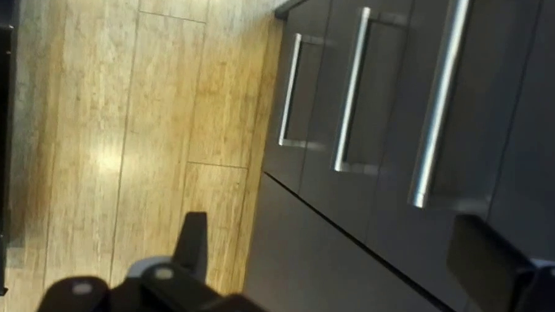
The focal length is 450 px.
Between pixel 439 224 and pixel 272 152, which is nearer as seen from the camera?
pixel 439 224

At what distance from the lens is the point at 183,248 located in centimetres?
12.6

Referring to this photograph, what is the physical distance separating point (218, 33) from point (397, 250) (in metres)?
0.691

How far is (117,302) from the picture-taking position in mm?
107

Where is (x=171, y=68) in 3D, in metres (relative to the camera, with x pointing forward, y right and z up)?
(0.949, -0.225, 0.186)

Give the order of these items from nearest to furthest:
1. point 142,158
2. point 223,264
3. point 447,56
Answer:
1. point 447,56
2. point 142,158
3. point 223,264

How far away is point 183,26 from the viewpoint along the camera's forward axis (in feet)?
3.100

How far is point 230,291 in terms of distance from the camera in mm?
1050

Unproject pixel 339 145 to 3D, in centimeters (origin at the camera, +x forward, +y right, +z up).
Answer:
(49.7, 6.6, 1.1)

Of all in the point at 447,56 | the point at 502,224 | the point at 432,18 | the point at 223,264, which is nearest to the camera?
the point at 502,224

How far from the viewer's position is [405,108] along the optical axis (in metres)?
0.440

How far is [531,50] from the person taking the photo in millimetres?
307

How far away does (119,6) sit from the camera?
903mm

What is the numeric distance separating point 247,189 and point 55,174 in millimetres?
412

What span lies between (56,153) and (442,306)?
81.3 cm

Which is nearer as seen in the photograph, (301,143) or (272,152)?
(301,143)

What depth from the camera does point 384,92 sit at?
484mm

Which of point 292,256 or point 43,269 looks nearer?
point 292,256

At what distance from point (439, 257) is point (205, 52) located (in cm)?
73.1

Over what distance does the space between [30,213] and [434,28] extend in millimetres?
848

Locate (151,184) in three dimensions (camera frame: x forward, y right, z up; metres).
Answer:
(0.967, -0.277, -0.063)

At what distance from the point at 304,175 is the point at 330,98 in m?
0.128

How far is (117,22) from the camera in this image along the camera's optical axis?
906mm
